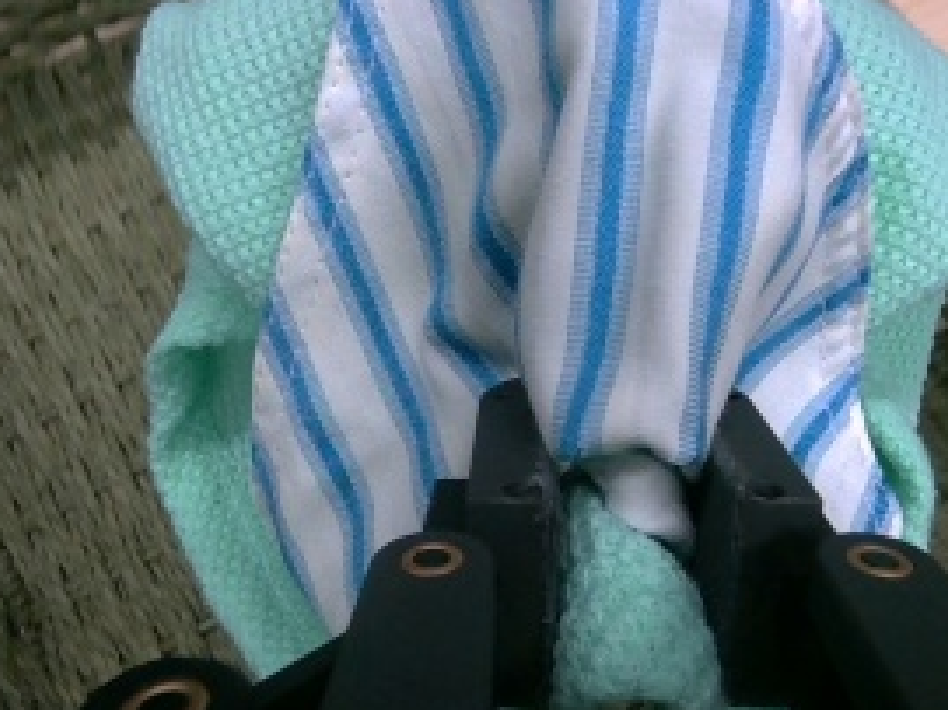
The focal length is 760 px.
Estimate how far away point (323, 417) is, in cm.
10.6
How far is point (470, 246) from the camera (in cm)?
9.8
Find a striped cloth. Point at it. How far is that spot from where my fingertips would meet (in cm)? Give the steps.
Where the fingertips would meet: at (611, 435), depth ≈ 11.2 cm
Striped cloth: at (582, 215), depth ≈ 8.1 cm
Ahead = object depth - fingertip depth = 8.1 - 11.2 = -3.1 cm
Right of the fingertips ≈ -0.6 cm
Down from the fingertips ≈ -2.5 cm
Distance = √(ahead² + right² + down²) = √((-3.1)² + (-0.6)² + (-2.5)²) = 4.0 cm
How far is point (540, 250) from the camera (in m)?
0.084
